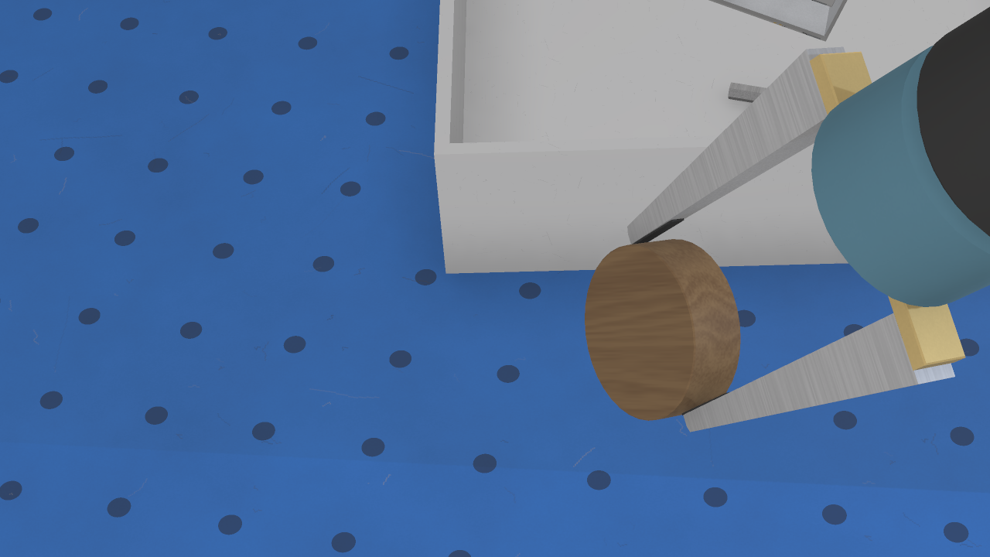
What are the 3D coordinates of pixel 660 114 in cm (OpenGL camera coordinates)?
(7.8, 7.8, -90.0)

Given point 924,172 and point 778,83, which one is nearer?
point 924,172

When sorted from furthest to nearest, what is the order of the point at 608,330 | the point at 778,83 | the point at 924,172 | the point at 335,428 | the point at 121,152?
the point at 121,152 → the point at 335,428 → the point at 608,330 → the point at 778,83 → the point at 924,172

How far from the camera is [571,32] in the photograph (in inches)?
37.05

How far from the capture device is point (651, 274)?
0.65 metres

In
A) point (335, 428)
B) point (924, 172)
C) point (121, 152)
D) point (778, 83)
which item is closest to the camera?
point (924, 172)

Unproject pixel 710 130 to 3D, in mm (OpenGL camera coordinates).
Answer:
(101, 70, -891)

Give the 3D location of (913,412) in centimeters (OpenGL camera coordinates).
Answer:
(17.3, -5.5, -78.2)

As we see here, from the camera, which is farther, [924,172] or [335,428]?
[335,428]

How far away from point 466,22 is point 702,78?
12.4cm

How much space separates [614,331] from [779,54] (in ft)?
0.98

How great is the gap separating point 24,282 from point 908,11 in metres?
0.45

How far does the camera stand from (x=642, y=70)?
3.022 ft

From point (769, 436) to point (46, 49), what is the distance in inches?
16.68

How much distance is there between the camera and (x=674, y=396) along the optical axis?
649mm

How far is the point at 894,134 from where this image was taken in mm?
520

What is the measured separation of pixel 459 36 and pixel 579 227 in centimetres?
12.6

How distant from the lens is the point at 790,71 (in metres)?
0.59

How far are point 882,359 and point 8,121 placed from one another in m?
0.51

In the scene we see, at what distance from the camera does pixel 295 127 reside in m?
0.91

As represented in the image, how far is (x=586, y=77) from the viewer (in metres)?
0.92

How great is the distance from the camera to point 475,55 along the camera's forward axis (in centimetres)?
93.4

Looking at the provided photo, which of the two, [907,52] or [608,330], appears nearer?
[608,330]
